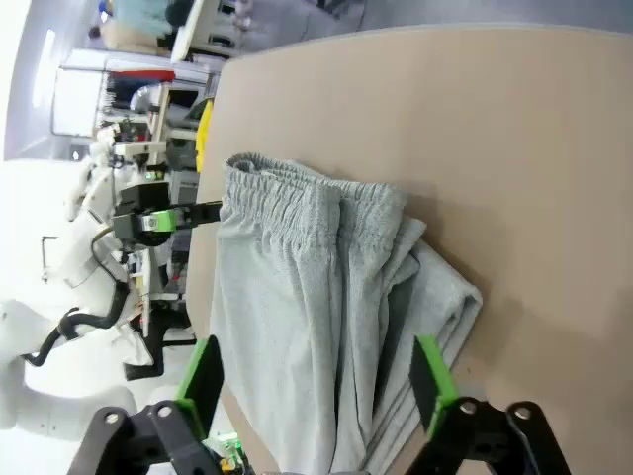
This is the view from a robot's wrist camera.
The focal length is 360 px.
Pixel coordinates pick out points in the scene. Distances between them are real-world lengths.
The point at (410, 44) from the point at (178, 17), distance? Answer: 174.0 centimetres
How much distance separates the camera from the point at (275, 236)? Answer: 28.5 centimetres
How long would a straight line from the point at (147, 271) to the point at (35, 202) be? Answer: 212.5 centimetres
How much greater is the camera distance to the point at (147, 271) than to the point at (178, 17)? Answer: 92.3 centimetres
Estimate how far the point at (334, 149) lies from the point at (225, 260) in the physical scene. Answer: 15.4 centimetres
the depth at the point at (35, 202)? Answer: 305.8 centimetres
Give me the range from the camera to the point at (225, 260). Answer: 35.5 centimetres
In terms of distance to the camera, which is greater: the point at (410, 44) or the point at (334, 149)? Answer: the point at (334, 149)
